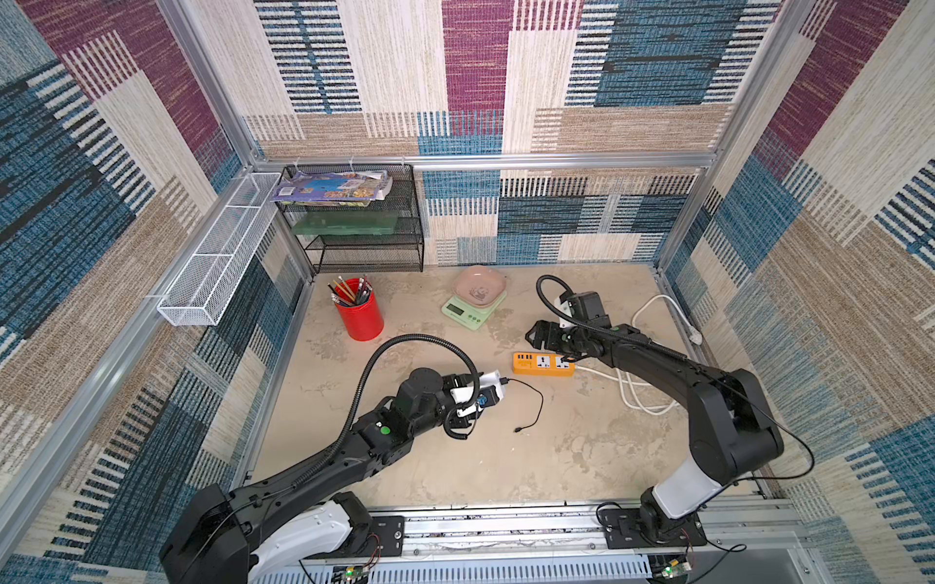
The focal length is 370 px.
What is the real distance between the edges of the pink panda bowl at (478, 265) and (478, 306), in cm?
13.5
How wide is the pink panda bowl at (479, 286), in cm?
15.7
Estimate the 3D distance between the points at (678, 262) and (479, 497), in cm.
93.3
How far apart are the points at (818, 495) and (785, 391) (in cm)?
20.1
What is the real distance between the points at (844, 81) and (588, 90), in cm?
44.4
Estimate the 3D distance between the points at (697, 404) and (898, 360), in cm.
39.2
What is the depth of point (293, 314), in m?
1.175
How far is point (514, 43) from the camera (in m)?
0.762
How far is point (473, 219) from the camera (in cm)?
112.6
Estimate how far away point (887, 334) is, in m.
0.593
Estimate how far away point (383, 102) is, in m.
0.852
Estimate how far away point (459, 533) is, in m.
0.767
